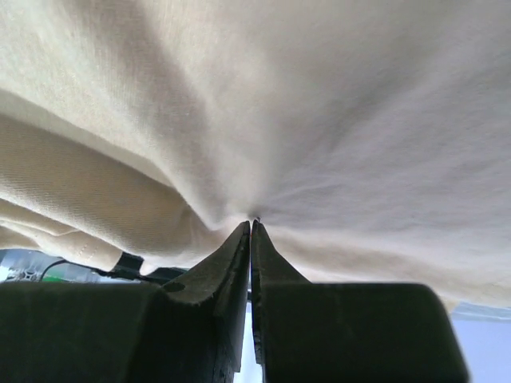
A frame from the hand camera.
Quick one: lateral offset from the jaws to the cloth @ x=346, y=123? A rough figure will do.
3 centimetres right, more or less.
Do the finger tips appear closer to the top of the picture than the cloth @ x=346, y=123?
No.
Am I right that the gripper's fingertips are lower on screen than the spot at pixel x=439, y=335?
No.
